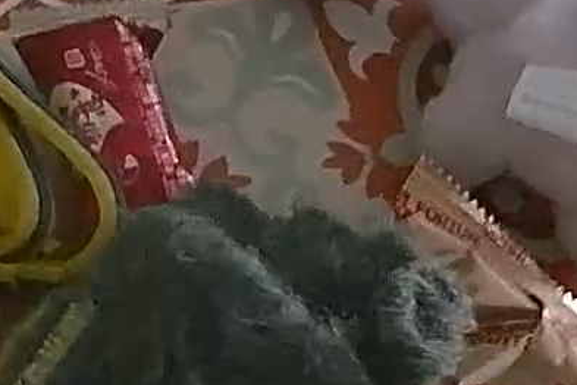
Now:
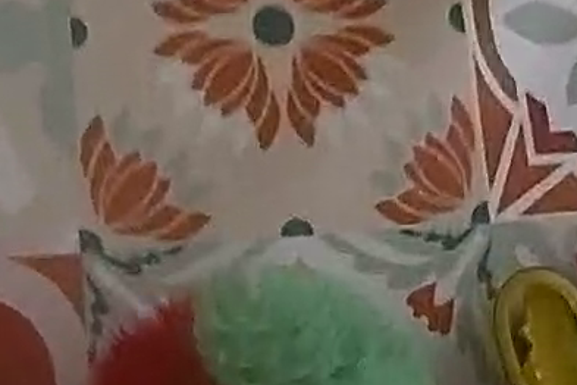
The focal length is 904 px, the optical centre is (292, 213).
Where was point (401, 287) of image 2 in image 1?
out of view
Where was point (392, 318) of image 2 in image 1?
out of view
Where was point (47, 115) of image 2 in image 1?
out of view
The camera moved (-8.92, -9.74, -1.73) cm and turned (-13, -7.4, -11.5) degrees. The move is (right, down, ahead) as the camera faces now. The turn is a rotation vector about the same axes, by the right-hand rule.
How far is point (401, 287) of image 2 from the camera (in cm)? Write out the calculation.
In image 1: out of view, so can't triangulate
Estimated depth ≈ 19.8 cm
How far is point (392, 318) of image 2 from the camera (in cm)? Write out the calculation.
In image 1: out of view, so can't triangulate
Estimated depth ≈ 19.6 cm
